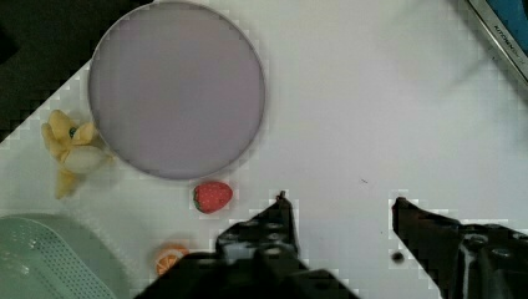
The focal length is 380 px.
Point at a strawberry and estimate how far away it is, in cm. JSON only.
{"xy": [212, 197], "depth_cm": 48.8}
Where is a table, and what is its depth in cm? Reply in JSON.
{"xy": [374, 112], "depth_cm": 51.1}
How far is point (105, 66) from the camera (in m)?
0.480
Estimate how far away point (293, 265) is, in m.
0.102
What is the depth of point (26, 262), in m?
0.479
